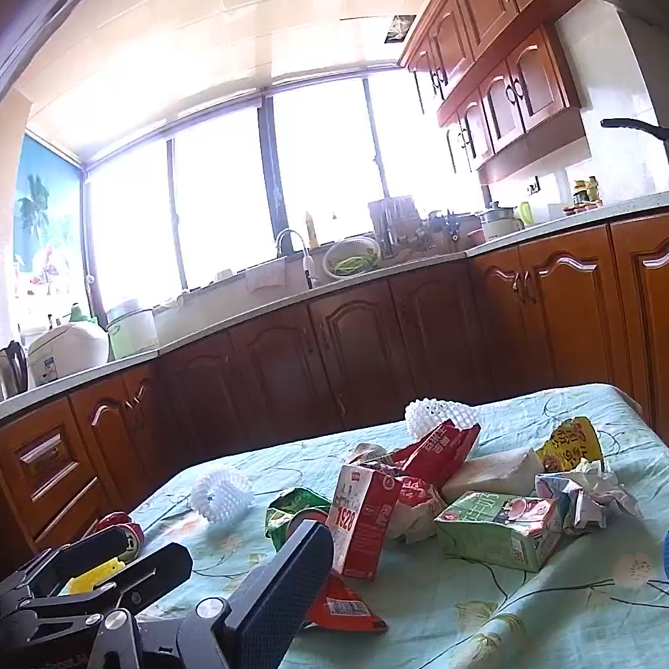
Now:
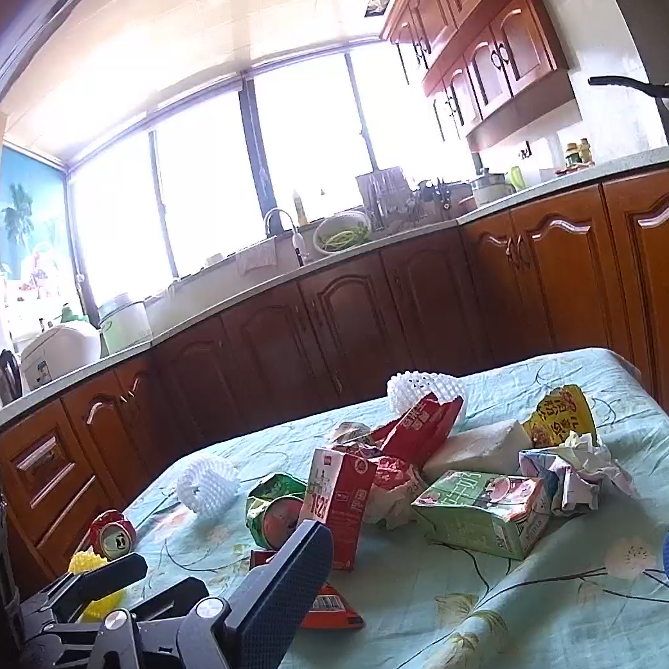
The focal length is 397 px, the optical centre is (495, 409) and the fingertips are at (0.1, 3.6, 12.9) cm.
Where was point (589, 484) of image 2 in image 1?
[599, 505]
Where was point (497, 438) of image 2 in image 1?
[514, 463]
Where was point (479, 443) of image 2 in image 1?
[496, 467]
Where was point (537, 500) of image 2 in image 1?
[551, 519]
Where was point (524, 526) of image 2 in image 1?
[539, 542]
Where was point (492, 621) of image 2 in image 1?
[513, 623]
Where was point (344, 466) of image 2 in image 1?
[373, 482]
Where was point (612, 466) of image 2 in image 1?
[618, 490]
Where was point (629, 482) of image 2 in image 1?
[634, 504]
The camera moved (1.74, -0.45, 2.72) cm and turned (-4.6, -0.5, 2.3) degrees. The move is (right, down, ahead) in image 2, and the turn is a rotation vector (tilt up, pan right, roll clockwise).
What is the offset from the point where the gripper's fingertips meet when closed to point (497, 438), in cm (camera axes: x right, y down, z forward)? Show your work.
Same point in image 1: (514, 463)
Lens distortion: small
With the camera's turn undone = (514, 463) rotated by (4.6, 0.5, -2.3) degrees = (519, 430)
Disparity in x = 519 - 497 = 22 px
Pixels from centre = 519 - 495 = 24 px
Depth = (focal length × move right - pixels from centre × move ahead) / disparity = (397 × 1.74 - 24 × 2.72) / 22 = (690.78 - 65.28) / 22 = 625.5 / 22 = 28.4 cm
Right of the camera = (x - centre x) × depth / focal length = (497 - 495) × 28.4 / 397 = 0.1 cm
Down from the camera = (y - centre y) × depth / focal length = (438 - 409) × 28.4 / 397 = 2.1 cm
Offset = (right, down, depth) - fingertips = (0.1, 2.1, 28.4) - (0.1, 3.6, 12.9) = (0.0, -1.5, 15.5) cm
Is that point where the fingertips would close? no
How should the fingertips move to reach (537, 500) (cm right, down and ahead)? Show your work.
Same point in image 1: (551, 519)
Lens distortion: too large to triangulate
Depth by eye ≈ 23.8 cm
Right of the camera ≈ 2.6 cm
Down from the camera ≈ 5.6 cm
Offset = (right, down, depth) - fingertips = (2.6, 5.6, 23.8) - (0.1, 3.6, 12.9) = (2.5, 2.0, 10.9) cm
Is that point where the fingertips would close? no
